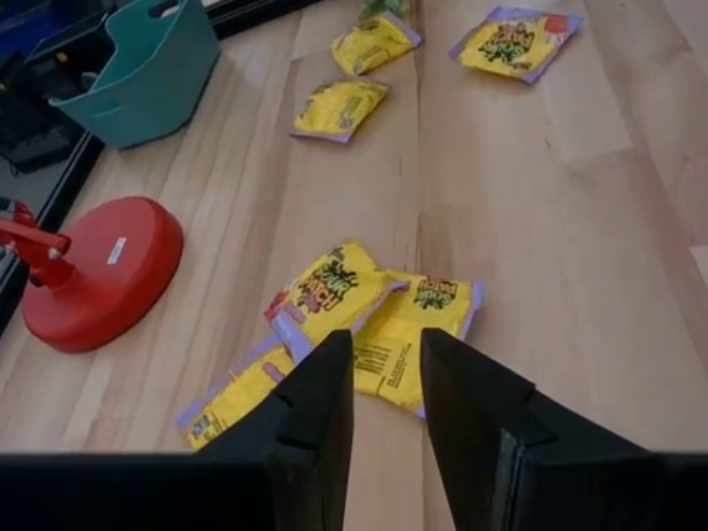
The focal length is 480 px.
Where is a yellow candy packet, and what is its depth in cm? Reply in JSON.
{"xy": [335, 294], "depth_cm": 29.0}
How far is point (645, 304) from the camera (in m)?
0.233
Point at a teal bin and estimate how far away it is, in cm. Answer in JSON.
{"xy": [134, 108], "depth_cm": 49.3}
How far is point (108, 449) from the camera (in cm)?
31.0
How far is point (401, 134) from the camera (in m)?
0.376
